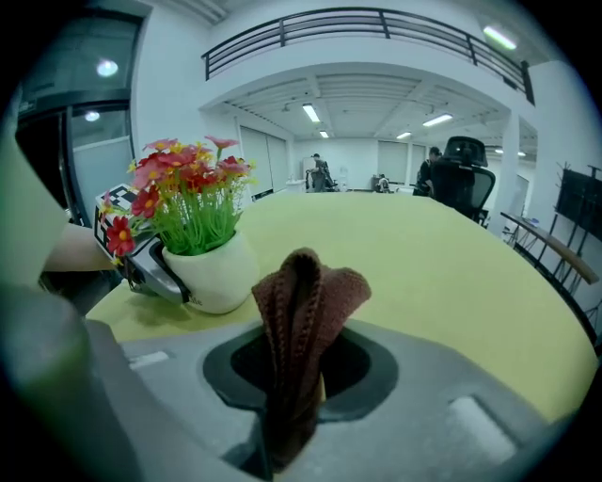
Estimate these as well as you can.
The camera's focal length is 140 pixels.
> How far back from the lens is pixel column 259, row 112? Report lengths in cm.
293.6 cm, roughly.
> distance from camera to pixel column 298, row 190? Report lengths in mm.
Pixel column 298, row 190 sits about 4634 mm away.
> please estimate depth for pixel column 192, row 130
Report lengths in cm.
Looks like 172.5 cm.
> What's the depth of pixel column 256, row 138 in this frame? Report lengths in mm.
Approximately 3661 mm.
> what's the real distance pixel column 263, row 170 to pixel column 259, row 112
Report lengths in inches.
They're about 70.6 in apart.
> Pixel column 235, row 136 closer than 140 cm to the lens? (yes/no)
no
